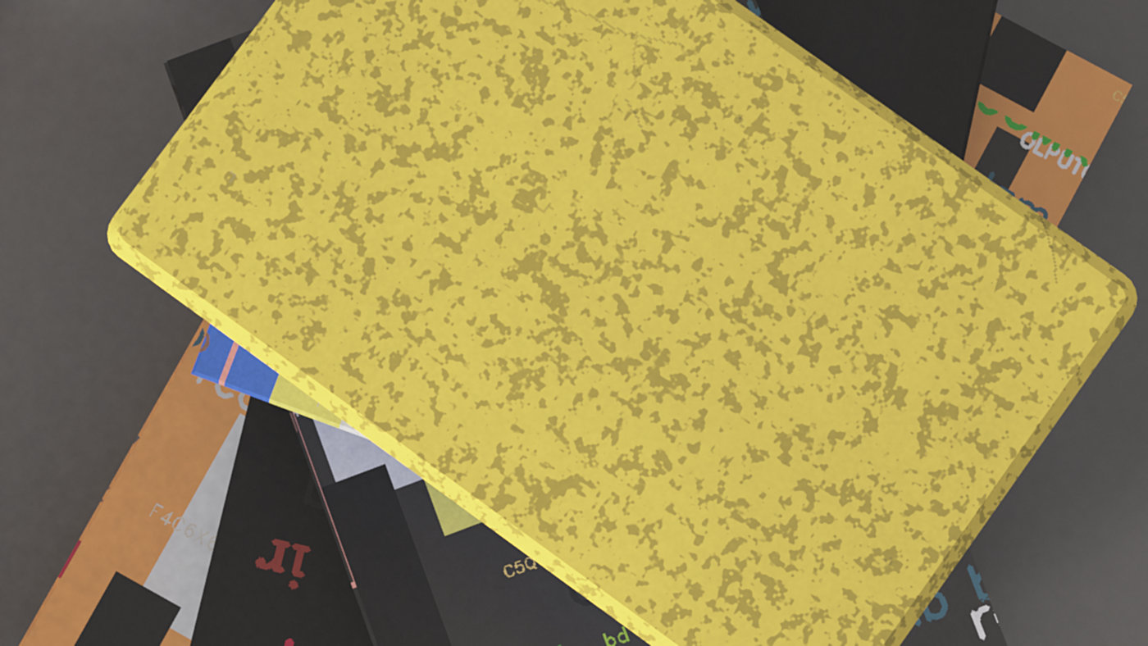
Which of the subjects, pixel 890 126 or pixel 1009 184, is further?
pixel 1009 184

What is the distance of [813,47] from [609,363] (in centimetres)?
21.2

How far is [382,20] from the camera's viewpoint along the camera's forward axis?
0.775 ft

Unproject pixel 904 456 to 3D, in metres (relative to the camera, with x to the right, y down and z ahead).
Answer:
(0.040, 0.016, 0.231)

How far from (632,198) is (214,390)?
0.732ft

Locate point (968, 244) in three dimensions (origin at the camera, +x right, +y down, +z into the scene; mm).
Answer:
(49, -10, 233)

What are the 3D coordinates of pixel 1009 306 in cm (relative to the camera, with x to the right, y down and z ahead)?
(5.3, -0.2, 23.3)

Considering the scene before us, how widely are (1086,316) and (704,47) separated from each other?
0.188 feet

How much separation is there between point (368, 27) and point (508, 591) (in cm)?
19.2

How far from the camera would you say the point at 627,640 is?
15.81 inches

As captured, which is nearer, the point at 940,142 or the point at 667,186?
the point at 667,186

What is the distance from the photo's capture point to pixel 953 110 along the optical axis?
0.426m

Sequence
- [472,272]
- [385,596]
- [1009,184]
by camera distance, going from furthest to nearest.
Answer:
1. [1009,184]
2. [385,596]
3. [472,272]

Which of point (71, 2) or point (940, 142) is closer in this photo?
point (940, 142)

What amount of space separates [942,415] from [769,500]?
0.024m

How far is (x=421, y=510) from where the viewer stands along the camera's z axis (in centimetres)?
40.4

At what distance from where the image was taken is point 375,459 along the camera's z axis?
1.330 feet

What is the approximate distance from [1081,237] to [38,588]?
26.0 centimetres

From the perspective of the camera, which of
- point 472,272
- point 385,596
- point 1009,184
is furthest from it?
point 1009,184

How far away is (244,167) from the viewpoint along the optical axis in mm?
235

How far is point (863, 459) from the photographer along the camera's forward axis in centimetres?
23.1

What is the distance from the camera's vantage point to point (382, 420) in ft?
0.761

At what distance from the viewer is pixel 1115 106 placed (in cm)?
44.0
